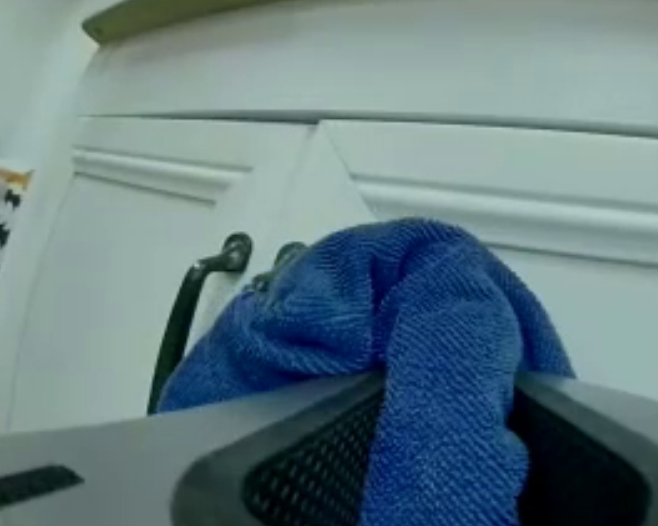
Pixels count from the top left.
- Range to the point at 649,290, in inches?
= 3.7
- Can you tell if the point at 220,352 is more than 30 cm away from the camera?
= No
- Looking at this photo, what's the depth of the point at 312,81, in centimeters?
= 18.5
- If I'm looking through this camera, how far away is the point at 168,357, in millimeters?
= 164
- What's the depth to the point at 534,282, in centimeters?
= 11.5
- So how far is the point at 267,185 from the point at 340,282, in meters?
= 0.093
